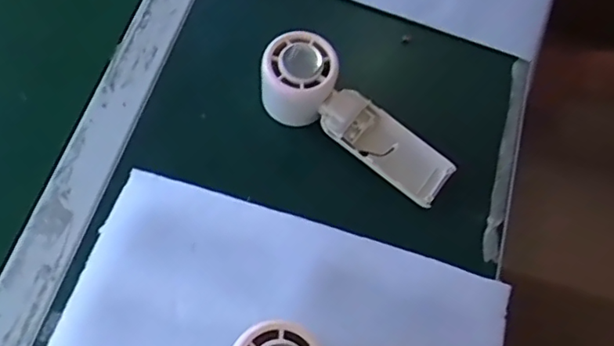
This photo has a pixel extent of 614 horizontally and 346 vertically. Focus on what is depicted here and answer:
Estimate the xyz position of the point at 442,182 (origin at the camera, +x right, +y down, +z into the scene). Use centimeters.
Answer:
(10.3, 0.7, 43.8)

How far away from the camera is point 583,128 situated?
705mm

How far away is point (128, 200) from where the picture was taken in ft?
1.30

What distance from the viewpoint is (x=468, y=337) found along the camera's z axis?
0.39 m

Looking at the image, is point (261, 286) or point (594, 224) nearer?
point (261, 286)

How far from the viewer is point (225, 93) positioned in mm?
478

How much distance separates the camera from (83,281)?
37.4 centimetres

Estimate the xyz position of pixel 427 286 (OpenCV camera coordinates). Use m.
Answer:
(0.084, 0.078, 0.396)

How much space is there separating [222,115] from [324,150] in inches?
3.52

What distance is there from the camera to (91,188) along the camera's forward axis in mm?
426

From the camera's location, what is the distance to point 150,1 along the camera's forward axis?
503mm

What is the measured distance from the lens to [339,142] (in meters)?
0.44

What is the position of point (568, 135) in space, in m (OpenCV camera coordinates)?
(0.327, -0.047, 0.718)

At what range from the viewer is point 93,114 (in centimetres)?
45.3

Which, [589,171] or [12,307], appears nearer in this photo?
[12,307]

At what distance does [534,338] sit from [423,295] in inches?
6.62

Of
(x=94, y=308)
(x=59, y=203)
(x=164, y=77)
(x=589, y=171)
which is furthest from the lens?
(x=589, y=171)

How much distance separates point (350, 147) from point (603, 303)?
274 mm

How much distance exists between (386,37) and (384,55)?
0.051 ft

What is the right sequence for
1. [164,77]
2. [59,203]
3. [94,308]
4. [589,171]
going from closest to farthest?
1. [94,308]
2. [59,203]
3. [164,77]
4. [589,171]

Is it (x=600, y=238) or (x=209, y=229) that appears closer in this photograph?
(x=209, y=229)

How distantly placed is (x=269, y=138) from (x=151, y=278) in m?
0.15

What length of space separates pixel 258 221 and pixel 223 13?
203mm
